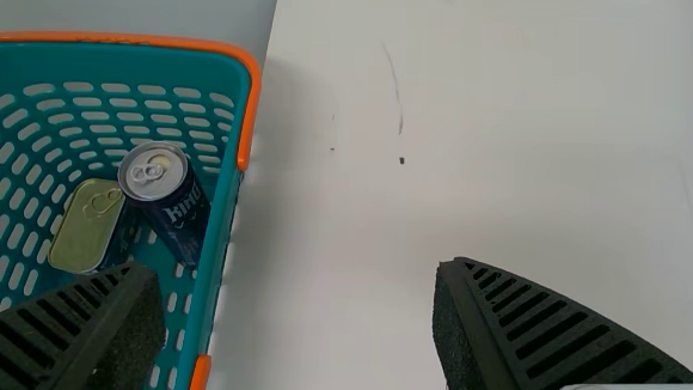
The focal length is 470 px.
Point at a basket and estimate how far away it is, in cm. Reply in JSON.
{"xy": [216, 275], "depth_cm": 30.1}
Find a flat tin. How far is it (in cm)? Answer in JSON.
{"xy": [86, 226], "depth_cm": 45.2}
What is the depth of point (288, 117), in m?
0.402
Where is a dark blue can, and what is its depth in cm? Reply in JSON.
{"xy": [172, 196], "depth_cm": 36.1}
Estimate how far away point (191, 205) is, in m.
0.382
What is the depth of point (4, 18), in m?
0.530
